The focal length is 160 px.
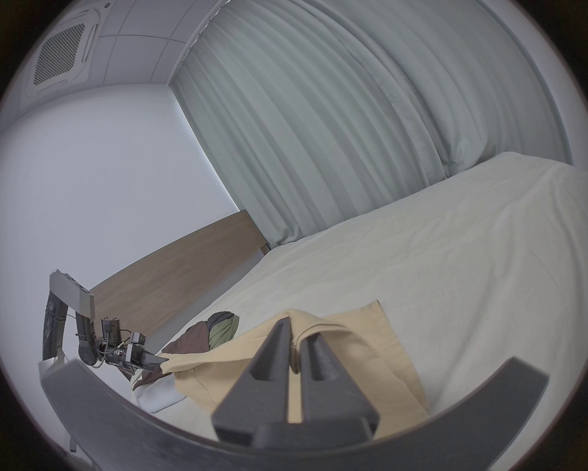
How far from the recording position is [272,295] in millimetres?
619

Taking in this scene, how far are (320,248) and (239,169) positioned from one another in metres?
1.007

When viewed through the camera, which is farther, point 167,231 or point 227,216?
point 227,216

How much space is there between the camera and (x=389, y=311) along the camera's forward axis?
0.870 ft

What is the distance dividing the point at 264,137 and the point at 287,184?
42.8 cm

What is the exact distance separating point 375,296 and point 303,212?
3.270 ft

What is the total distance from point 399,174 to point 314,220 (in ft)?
2.269

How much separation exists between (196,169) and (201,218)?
1.672 ft

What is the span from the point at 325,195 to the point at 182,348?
1.163 m

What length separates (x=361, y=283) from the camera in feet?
1.302

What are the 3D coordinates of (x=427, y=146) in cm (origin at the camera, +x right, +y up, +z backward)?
(74.5, 49.8, -64.2)

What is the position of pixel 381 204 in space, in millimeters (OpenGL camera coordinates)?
(576, 207, -943)

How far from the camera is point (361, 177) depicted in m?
0.945

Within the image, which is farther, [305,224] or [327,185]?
[305,224]

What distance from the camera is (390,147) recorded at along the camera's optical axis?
0.789 metres

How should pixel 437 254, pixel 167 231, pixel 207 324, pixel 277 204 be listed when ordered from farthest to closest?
pixel 277 204 > pixel 167 231 > pixel 207 324 > pixel 437 254

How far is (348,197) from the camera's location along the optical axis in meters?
1.033

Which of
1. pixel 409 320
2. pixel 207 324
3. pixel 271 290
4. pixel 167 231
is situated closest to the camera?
pixel 409 320

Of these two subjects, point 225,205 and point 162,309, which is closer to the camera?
point 162,309

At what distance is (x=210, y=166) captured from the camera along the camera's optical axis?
4.654 ft

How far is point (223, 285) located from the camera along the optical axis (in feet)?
3.533

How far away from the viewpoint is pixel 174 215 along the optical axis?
3.402 feet

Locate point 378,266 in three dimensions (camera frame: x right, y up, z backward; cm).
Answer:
(24.6, -8.6, -42.2)
